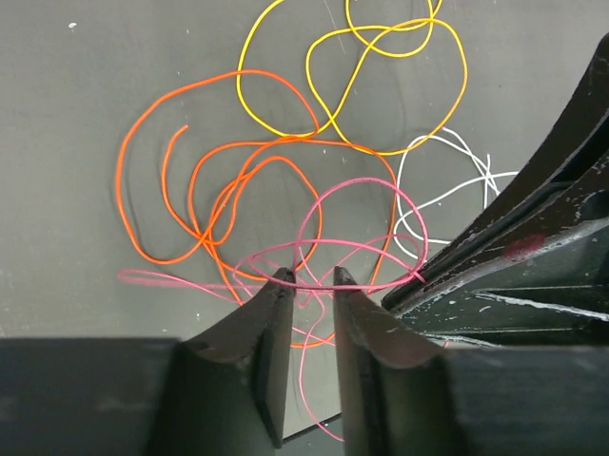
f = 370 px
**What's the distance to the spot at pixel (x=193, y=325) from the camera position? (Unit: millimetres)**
235

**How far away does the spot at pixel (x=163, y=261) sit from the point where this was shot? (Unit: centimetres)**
22.7

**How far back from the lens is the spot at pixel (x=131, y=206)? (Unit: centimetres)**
22.1

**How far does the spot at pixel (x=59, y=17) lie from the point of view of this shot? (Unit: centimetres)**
20.7

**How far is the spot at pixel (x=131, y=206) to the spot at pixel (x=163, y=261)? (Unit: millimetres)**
38

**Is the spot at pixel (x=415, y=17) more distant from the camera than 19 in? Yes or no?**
No

